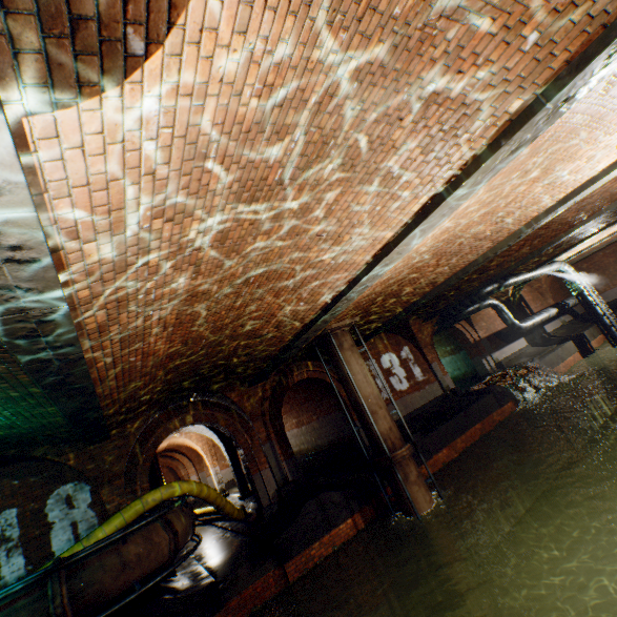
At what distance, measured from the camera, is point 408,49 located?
274 cm

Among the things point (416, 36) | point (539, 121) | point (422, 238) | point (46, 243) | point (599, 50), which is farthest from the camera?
point (422, 238)

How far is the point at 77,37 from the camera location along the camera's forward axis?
157 cm

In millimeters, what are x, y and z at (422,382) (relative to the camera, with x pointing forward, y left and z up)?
(17327, -5786, -3753)

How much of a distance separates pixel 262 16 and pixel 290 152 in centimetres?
123

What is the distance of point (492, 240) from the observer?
8.75m

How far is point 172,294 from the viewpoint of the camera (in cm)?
451

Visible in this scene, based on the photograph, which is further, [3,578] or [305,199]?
[3,578]

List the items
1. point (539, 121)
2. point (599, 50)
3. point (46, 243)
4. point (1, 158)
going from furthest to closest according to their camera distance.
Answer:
point (539, 121) → point (599, 50) → point (46, 243) → point (1, 158)

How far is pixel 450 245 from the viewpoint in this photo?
8.40 metres

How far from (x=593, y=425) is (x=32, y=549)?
79.2ft

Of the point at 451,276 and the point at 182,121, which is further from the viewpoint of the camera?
the point at 451,276

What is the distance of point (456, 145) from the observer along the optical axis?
12.9 feet

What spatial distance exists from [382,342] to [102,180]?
16.2m

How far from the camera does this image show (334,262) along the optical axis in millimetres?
5695

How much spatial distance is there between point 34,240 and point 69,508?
425 inches

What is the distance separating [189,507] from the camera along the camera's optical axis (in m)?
9.32

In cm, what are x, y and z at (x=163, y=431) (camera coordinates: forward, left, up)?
(1138, 497, -420)

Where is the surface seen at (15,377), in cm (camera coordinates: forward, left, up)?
(427, 379, -89)

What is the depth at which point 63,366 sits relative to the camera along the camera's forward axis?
13.5ft

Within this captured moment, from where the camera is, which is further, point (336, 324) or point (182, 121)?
point (336, 324)

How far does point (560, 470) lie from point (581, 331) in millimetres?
11296

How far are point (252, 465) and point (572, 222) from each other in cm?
1379
